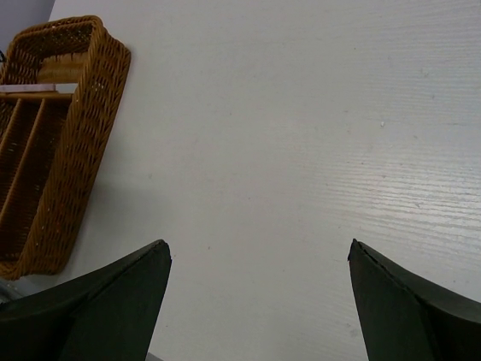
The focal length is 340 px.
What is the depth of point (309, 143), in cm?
33.6
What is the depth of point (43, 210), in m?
0.442
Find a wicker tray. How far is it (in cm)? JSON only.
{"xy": [40, 231], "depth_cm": 44.5}
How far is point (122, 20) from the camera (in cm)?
55.6
